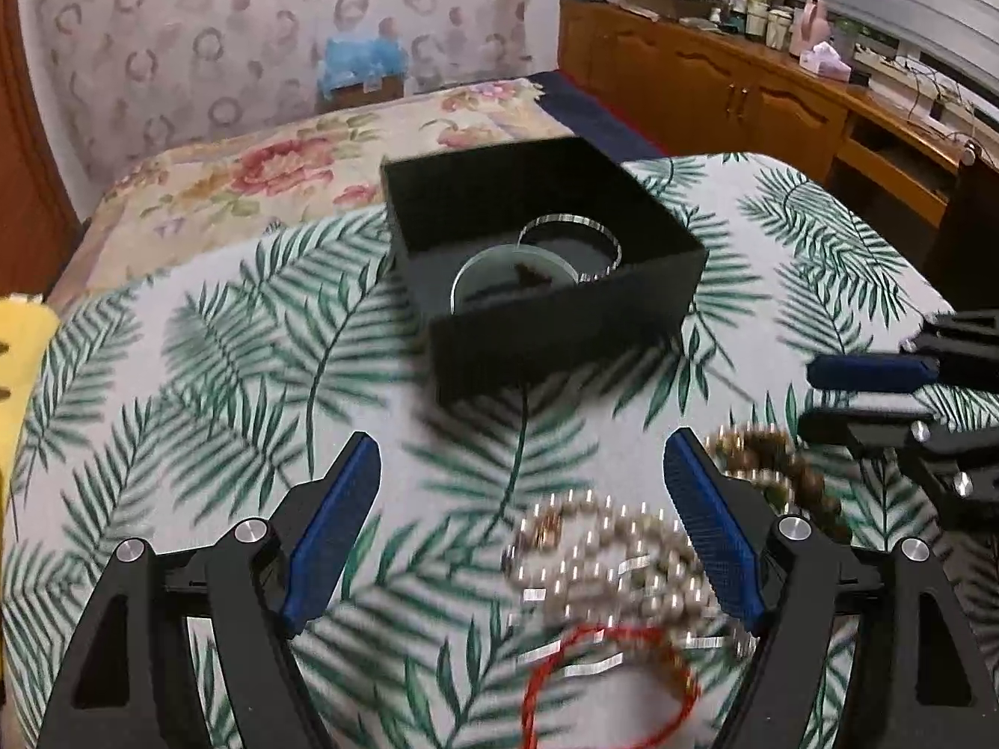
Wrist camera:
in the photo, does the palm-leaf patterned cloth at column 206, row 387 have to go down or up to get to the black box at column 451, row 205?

up

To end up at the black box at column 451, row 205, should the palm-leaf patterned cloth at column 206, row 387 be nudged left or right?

right

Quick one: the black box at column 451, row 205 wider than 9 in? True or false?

False.

